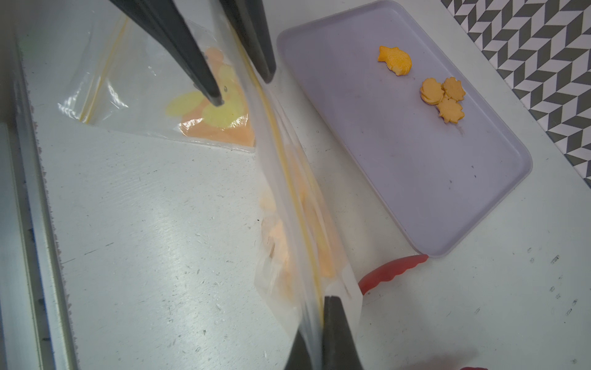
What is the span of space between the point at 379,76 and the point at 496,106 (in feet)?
0.744

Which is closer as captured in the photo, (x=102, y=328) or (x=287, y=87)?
(x=102, y=328)

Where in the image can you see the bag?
(288, 208)

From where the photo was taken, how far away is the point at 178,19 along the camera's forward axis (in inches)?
2.95

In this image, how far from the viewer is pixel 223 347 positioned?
0.200 metres

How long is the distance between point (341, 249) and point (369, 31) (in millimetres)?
381

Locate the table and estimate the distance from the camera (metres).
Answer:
(144, 224), 0.222 metres

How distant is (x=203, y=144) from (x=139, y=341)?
0.199 m

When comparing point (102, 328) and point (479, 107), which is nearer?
point (102, 328)

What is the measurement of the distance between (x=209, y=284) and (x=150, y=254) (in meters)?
0.068

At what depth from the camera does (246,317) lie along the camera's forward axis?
8.30 inches

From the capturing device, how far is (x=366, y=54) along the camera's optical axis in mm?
369

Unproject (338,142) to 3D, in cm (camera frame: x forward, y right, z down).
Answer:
(30.0, 4.8, -6.6)

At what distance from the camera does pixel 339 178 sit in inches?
11.11

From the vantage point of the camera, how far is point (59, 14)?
28.5 cm

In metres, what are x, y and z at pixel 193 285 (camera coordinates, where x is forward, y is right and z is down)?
(0.212, -0.115, 0.091)

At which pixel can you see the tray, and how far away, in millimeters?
[416,179], 301 millimeters

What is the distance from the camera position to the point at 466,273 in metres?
0.268

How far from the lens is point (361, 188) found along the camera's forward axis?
28.2 cm
